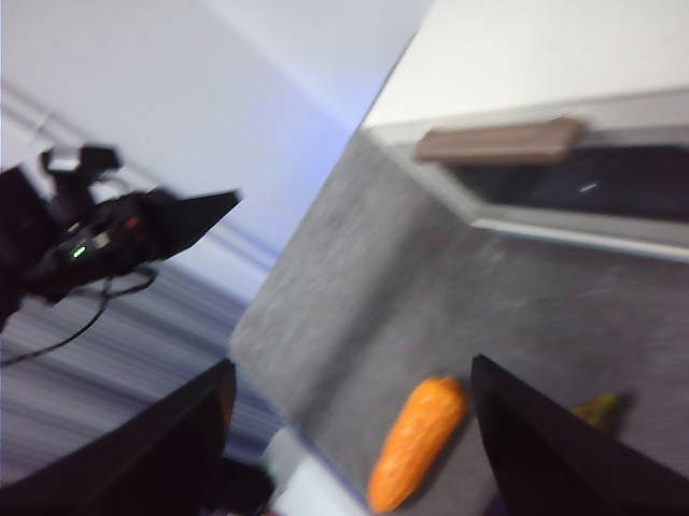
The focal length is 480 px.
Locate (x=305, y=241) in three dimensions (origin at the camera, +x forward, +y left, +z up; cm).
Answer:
(87.8, 8.7, 2.8)

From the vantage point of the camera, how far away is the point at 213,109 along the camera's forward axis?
3.290 ft

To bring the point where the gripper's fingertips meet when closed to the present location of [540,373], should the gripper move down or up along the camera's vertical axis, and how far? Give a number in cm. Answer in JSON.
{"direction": "down", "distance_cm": 7.0}

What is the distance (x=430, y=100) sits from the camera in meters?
0.382

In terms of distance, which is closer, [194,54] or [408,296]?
[408,296]

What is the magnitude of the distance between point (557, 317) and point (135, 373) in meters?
1.059

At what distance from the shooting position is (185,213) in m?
0.418

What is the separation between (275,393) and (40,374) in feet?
2.322

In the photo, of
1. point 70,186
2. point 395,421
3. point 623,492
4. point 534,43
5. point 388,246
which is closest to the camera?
point 623,492

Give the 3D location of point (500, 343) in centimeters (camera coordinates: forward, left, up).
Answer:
(46.0, -13.9, -8.2)

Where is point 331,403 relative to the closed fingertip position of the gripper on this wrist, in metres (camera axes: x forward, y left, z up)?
(0.470, 0.028, -0.151)

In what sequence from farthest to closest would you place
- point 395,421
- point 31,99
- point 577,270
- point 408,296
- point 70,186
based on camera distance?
point 31,99, point 408,296, point 395,421, point 577,270, point 70,186

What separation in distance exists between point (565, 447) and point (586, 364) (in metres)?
0.352

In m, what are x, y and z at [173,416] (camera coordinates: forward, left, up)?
(0.090, 0.033, -0.030)

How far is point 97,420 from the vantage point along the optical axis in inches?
45.40

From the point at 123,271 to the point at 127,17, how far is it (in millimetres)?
704

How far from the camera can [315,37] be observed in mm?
996

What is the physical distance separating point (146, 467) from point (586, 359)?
38.7cm

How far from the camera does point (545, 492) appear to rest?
85mm

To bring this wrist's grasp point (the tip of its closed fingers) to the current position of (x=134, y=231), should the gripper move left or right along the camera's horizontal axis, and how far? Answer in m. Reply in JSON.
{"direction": "left", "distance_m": 0.179}

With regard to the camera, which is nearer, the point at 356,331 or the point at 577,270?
the point at 577,270

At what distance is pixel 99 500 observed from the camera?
0.222 feet

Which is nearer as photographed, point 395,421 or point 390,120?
point 390,120

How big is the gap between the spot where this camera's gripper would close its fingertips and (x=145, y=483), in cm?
5.6

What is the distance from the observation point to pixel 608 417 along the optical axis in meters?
0.359

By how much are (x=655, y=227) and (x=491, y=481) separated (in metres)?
0.234

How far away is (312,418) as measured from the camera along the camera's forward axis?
0.605 m
